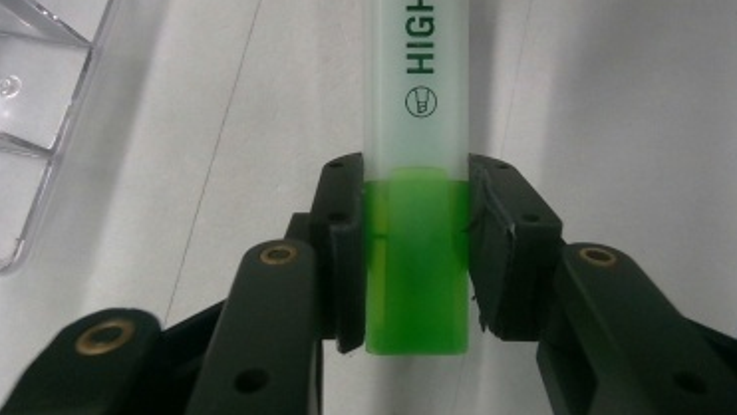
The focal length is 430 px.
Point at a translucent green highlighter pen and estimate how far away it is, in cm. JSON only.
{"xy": [416, 68], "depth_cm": 8.8}
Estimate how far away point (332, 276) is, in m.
0.080
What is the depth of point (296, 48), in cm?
14.8
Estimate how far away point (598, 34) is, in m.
0.137
